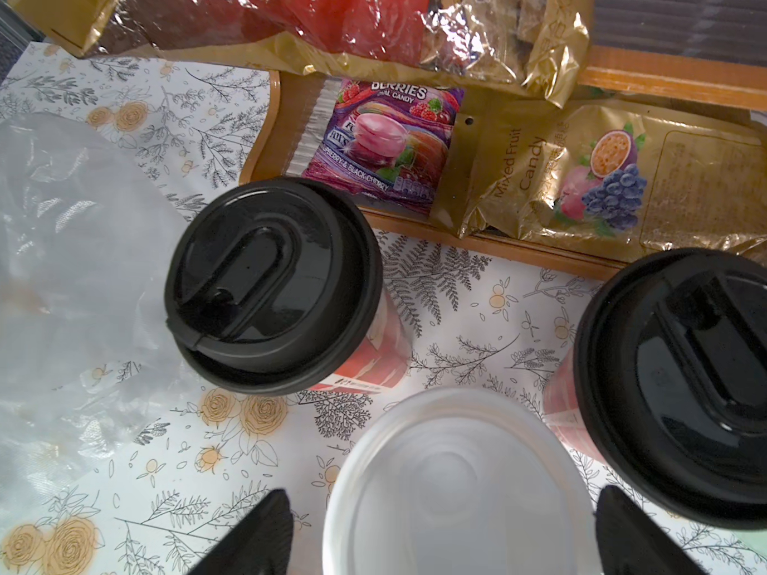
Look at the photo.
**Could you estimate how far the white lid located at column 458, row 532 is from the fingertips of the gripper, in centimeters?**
approx. 2 centimeters

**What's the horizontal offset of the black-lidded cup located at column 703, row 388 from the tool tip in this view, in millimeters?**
right 81 millimeters

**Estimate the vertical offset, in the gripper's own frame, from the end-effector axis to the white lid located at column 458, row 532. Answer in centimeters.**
down 2 centimeters

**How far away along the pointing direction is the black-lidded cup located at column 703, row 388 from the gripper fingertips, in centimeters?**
approx. 3 centimeters

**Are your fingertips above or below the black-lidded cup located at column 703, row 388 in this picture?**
below

